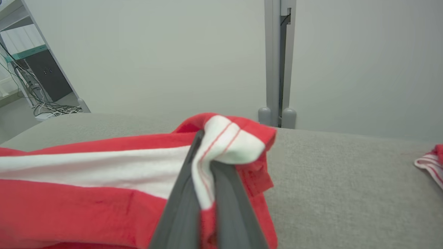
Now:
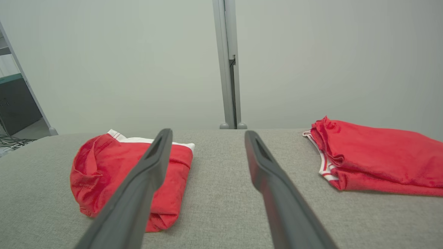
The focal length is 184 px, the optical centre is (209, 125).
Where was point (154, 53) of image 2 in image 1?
[175, 11]
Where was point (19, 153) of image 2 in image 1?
[23, 139]
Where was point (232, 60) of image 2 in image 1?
[285, 16]
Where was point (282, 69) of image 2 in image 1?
[366, 32]
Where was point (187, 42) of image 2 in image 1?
out of view
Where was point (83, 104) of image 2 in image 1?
[104, 76]
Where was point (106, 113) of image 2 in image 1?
[128, 87]
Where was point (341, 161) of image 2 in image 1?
out of view
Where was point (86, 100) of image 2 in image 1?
[106, 71]
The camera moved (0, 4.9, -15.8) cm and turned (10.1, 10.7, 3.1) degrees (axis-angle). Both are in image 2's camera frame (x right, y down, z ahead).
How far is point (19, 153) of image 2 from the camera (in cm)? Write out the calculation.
In image 1: (23, 139)
Lens distortion: too large to triangulate
Depth: about 48.3 cm
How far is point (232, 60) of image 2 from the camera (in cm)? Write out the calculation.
In image 1: (285, 16)
Lens distortion: small
Corrected for the turn = (285, 16) rotated by (-10.1, -10.7, -3.1) degrees = (239, 58)
Shift in x = 239 - 232 = 7 px, too small to triangulate
Depth: about 64.6 cm
